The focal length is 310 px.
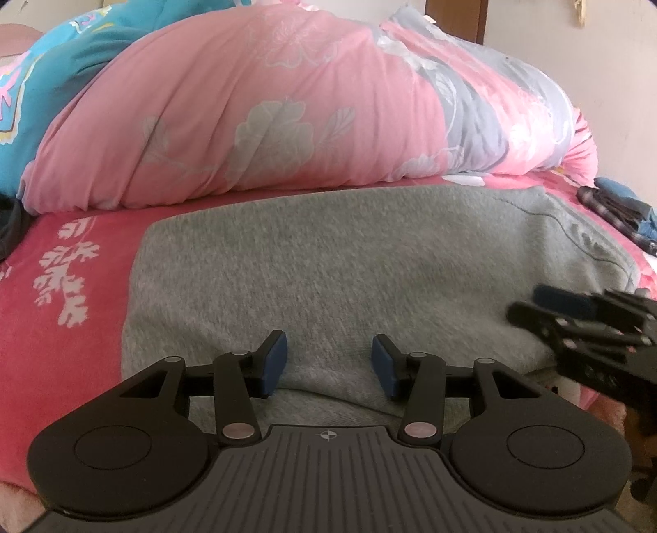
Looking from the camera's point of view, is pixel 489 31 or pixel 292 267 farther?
pixel 489 31

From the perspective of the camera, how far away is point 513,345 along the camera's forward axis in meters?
0.147

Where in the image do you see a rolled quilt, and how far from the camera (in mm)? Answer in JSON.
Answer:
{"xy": [263, 107], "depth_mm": 260}

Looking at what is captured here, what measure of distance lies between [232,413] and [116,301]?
0.163m

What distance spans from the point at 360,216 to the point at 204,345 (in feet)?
0.511

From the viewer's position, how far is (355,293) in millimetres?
189

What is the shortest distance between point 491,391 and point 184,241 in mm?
202

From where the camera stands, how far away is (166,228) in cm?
20.3

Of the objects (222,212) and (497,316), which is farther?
(222,212)

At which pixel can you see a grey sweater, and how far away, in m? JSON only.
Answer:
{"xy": [361, 267], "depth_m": 0.206}

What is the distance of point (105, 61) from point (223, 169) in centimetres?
17.0

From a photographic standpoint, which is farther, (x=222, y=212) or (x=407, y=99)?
(x=407, y=99)

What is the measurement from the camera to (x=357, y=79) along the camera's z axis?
0.997ft

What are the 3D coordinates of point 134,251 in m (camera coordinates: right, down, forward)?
(-0.163, -0.016, 0.223)

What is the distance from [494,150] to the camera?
43.2 cm

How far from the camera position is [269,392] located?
0.328 ft

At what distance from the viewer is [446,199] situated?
0.905ft

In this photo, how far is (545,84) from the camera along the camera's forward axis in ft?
1.554

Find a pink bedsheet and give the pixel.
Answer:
(53, 328)

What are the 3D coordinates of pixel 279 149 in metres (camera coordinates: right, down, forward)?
(-0.047, -0.119, 0.284)
